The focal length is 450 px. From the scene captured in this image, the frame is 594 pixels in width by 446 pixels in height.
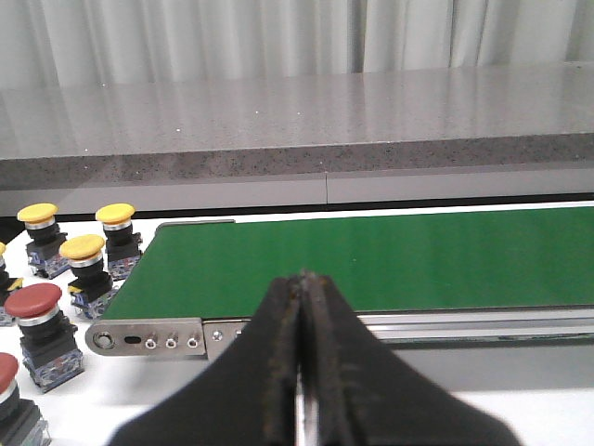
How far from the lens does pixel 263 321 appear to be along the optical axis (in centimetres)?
9.3

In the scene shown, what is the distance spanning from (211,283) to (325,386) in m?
0.291

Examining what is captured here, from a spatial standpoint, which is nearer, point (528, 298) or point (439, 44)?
point (528, 298)

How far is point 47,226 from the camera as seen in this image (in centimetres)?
49.0

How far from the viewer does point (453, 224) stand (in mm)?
423

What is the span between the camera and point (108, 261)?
483 mm

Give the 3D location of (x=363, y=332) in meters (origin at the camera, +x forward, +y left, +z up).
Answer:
(0.086, -0.012, -0.025)

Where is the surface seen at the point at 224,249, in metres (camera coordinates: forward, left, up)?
(0.407, 0.066, -0.042)

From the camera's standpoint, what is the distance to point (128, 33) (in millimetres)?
1090

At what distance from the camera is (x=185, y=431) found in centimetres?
5.8

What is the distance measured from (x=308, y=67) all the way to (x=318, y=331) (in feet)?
3.577

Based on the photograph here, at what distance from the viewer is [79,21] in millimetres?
1087

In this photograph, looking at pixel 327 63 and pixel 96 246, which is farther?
pixel 327 63

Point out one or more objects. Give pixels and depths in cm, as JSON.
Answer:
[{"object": "belt", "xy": [372, 255], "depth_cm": 38.1}]

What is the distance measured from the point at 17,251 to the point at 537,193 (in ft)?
2.211

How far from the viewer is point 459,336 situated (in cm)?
31.2

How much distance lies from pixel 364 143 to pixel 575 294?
0.318 metres

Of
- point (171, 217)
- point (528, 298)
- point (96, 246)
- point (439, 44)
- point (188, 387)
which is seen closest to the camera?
point (188, 387)
